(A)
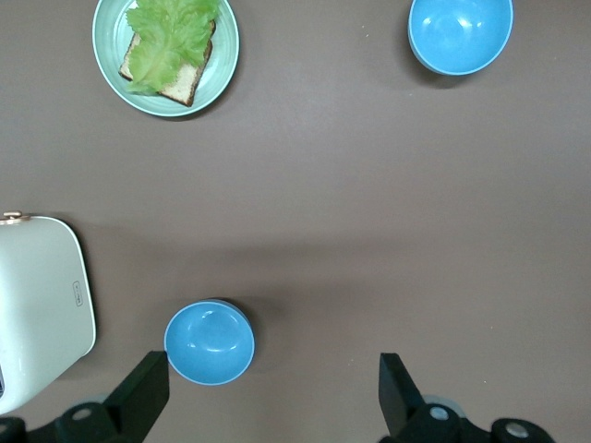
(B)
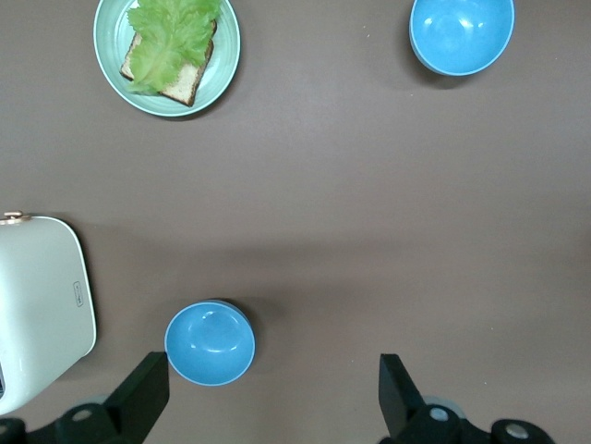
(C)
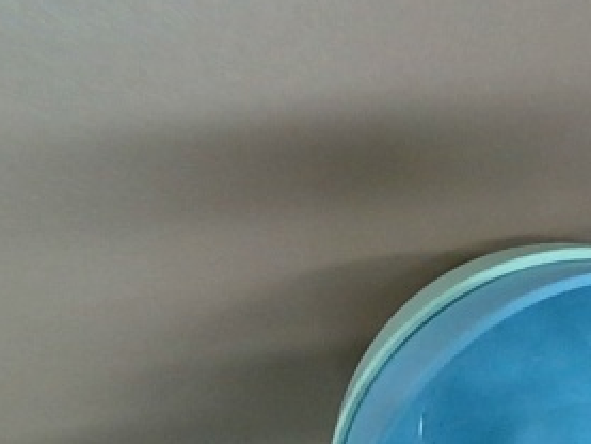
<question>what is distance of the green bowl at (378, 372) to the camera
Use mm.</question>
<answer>about 236 mm</answer>
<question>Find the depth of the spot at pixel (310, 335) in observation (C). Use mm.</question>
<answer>about 277 mm</answer>
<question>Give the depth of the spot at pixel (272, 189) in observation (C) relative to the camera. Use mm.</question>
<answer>about 263 mm</answer>
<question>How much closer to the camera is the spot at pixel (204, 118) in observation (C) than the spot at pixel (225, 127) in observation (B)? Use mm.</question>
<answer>275 mm</answer>
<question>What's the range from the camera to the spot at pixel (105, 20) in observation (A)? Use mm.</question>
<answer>about 485 mm</answer>
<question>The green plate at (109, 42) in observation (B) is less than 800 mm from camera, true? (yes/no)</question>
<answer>yes</answer>
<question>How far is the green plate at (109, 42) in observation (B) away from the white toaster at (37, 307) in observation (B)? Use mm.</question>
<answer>about 365 mm</answer>
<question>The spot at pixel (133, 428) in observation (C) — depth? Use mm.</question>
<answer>about 283 mm</answer>
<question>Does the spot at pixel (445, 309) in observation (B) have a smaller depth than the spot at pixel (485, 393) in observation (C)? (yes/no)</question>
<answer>no</answer>
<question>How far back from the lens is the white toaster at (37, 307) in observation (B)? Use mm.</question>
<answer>about 447 mm</answer>
